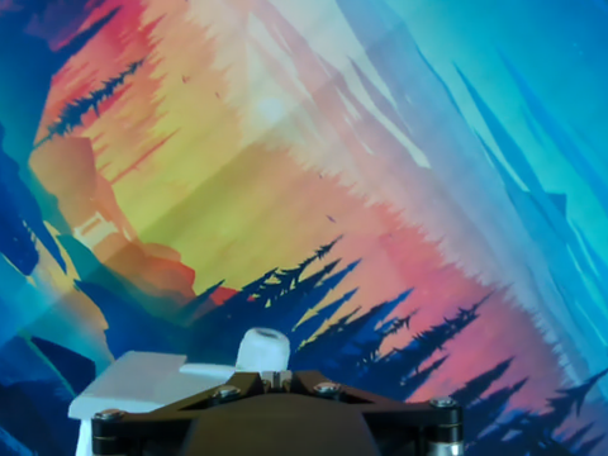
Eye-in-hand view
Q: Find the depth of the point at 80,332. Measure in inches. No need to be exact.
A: 18 in.
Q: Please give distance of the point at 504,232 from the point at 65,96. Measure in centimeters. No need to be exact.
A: 36 cm.
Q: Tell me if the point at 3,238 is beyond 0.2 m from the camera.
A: Yes.
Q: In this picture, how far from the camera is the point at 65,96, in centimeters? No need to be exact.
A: 44 cm.
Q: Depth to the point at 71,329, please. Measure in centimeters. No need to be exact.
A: 46 cm.
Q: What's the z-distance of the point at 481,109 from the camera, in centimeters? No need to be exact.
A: 46 cm.
